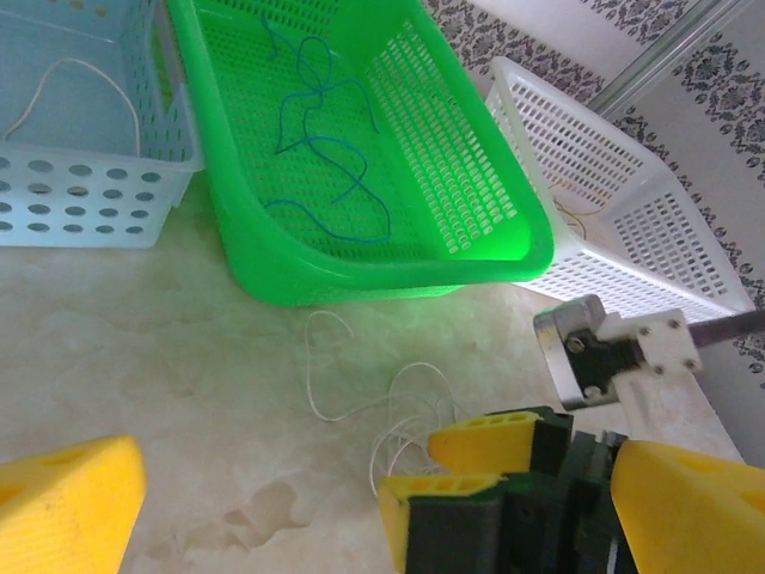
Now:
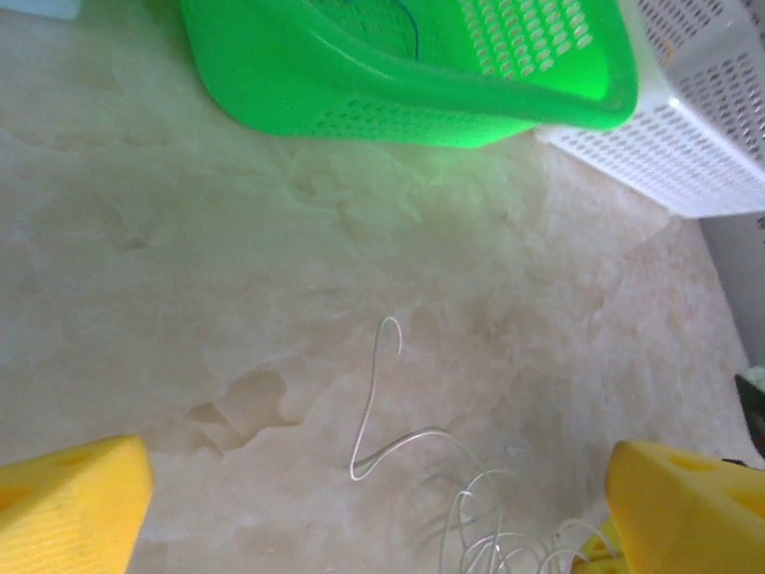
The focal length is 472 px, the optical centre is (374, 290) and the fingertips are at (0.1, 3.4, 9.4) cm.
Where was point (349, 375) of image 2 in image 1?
[346, 485]
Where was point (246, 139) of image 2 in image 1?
[264, 310]
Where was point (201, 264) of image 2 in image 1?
[232, 405]
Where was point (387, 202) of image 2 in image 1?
[372, 345]
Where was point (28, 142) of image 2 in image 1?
[121, 330]
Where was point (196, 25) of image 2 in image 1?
[226, 240]
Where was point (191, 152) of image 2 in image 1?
[225, 323]
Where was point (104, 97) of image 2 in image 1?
[169, 293]
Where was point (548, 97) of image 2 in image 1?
[471, 267]
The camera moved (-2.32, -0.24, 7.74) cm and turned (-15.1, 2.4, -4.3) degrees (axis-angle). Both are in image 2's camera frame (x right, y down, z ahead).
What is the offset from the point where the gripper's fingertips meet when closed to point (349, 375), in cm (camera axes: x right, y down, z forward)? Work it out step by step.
Match in image 1: (346, 485)
Lens distortion: small
Corrected for the turn = (346, 485) rotated by (15.1, -2.4, 4.3) degrees = (319, 348)
Disparity in x = 319 - 349 = -30 px
Pixels from centre = 319 - 374 = -55 px
Depth = (focal length * move right - pixels from centre * move ahead) / disparity = (472 * (-2.32) - (-55) * 7.74) / (-30) = (-1095.04 - (-425.7)) / (-30) = -669.34 / (-30) = 22.3 cm
Right of the camera = (x - centre x) * depth / focal length = (349 - 374) * 22.3 / 472 = -1.2 cm
Down from the camera = (y - centre y) * depth / focal length = (375 - 290) * 22.3 / 472 = 4.0 cm
Offset = (right, down, depth) - fingertips = (-1.2, 4.0, 22.3) - (0.1, 3.4, 9.4) = (-1.3, 0.6, 12.9) cm
Would the fingertips close on that exact spot? no
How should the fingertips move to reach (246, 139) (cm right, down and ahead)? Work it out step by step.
Match in image 1: (264, 310)
Lens distortion: small
Corrected for the turn = (264, 310) rotated by (15.1, -2.4, 4.3) degrees = (243, 174)
Disparity in y = 174 - 139 = 35 px
Pixels from centre = 174 - 290 = -116 px
Depth = (focal length * move down - pixels from centre * move ahead) / disparity = (472 * (-0.24) - (-116) * 7.74) / 35 = (-113.28 - (-897.84)) / 35 = 784.56 / 35 = 22.4 cm
Right of the camera = (x - centre x) * depth / focal length = (246 - 374) * 22.4 / 472 = -6.1 cm
Down from the camera = (y - centre y) * depth / focal length = (139 - 290) * 22.4 / 472 = -7.2 cm
Offset = (right, down, depth) - fingertips = (-6.1, -7.2, 22.4) - (0.1, 3.4, 9.4) = (-6.2, -10.6, 13.0) cm
Would the fingertips close on that exact spot? no
